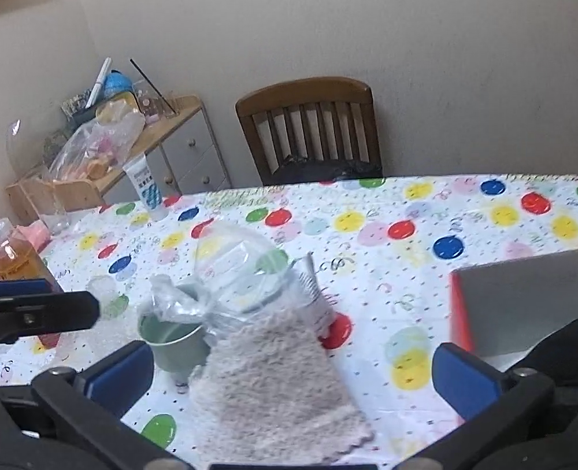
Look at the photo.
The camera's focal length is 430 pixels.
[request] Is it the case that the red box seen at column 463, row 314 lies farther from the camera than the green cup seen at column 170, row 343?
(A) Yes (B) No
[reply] B
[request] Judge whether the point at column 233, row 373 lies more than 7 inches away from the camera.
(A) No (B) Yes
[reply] B
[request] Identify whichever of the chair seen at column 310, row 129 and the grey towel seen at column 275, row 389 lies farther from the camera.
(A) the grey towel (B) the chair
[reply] B
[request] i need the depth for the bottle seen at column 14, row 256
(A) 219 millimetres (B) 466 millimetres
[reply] B
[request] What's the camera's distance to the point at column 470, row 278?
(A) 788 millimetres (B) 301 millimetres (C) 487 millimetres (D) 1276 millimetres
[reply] B
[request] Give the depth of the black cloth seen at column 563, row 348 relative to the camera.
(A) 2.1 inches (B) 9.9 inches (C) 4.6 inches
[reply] B
